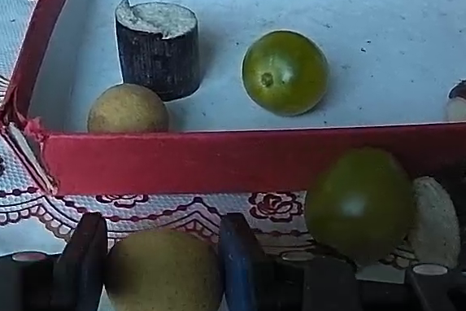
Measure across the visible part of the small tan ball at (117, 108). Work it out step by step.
Physical span ≈ 2.6 cm
Opposite edges: (90, 109), (166, 107)
Span in the image = √((166 − 90)² + (109 − 107)²) = 76 px
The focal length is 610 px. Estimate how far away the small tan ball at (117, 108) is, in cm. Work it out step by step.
Depth = focal length × physical span / span in the image = 610 × 2.6 / 76 = 20.9 cm
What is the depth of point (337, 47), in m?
0.291
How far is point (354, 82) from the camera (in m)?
0.264
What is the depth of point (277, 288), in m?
0.101
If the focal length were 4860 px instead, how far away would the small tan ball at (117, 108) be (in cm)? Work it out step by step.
Depth = focal length × physical span / span in the image = 4860 × 2.6 / 76 = 166.3 cm
